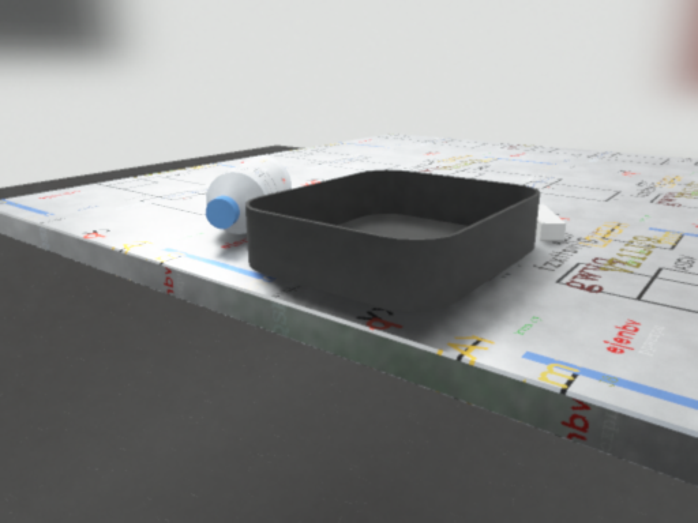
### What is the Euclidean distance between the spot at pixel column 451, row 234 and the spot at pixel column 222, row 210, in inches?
9.4

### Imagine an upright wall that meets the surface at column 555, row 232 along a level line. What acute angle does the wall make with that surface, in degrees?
0

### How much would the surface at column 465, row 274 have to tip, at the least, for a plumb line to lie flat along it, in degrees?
0

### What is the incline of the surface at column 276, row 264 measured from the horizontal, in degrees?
90

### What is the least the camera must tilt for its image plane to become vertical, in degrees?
19

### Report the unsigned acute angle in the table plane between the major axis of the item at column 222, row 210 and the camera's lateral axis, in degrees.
81

